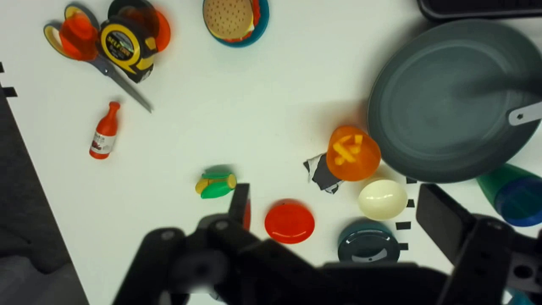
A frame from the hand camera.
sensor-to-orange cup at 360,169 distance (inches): 18.0
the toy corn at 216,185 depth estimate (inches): 21.3
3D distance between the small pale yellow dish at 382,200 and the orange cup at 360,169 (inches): 5.9
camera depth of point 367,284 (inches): 3.4
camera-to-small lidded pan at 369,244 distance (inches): 22.9
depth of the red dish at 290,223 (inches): 23.9
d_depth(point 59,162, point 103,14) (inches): 4.3
